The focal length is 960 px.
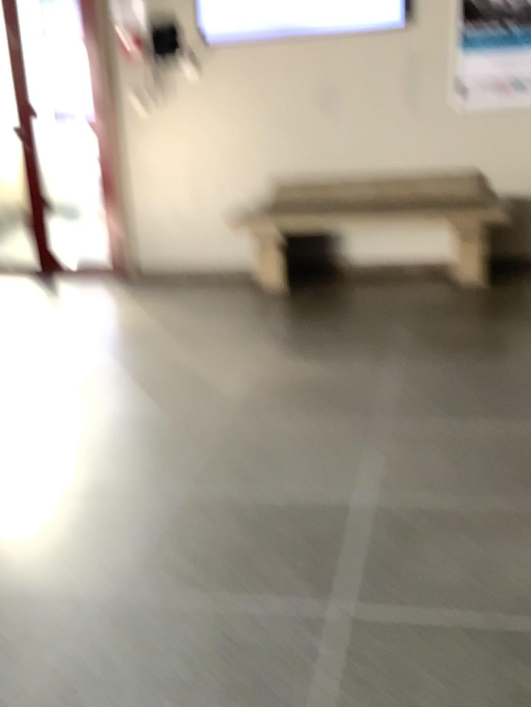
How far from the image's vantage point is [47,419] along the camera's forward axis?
4190 millimetres

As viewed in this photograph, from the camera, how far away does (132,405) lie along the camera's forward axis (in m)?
4.28

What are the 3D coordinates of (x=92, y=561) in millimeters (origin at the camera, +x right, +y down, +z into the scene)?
(-540, 650, 2951)

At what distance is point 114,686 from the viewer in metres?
2.34

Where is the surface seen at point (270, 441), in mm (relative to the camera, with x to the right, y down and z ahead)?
(20, 349, 3789)

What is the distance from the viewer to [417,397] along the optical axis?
4.18 metres

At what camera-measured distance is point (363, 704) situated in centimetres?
222

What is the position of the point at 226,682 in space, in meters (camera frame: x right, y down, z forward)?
(-0.10, 0.81, 2.33)

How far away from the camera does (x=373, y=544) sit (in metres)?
2.95

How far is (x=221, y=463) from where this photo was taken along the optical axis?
361 centimetres

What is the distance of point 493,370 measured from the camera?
444 centimetres

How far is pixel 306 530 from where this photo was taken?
3062 mm
